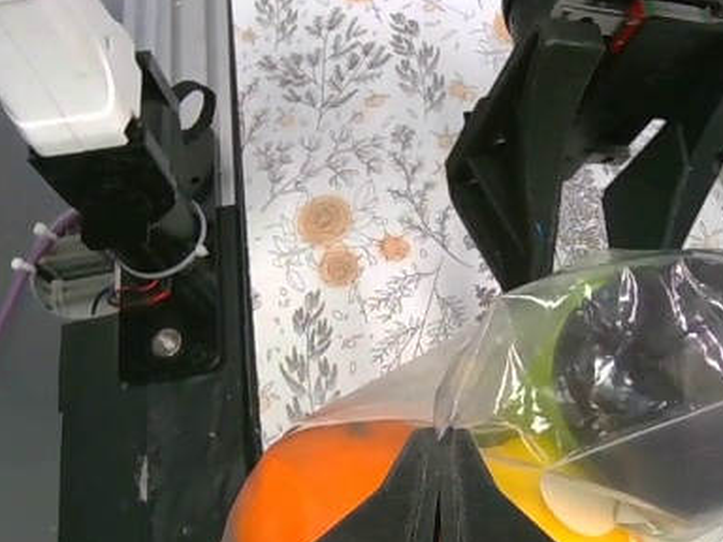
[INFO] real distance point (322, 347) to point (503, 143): 232 mm
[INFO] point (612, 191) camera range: 326 mm
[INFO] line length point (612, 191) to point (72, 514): 369 mm
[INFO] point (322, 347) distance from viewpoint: 480 mm
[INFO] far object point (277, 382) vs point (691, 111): point (277, 382)
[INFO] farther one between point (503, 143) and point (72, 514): point (72, 514)
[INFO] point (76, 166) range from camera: 410 mm
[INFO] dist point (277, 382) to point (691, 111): 299 mm
